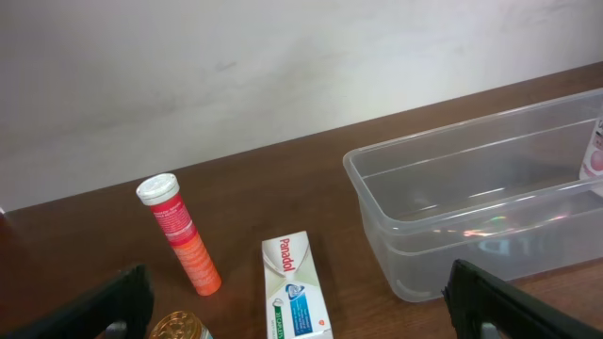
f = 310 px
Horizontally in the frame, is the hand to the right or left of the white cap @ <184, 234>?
Right.
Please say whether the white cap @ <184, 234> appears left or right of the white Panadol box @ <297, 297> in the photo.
Left.
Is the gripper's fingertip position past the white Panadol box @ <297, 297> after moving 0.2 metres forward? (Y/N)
Y.
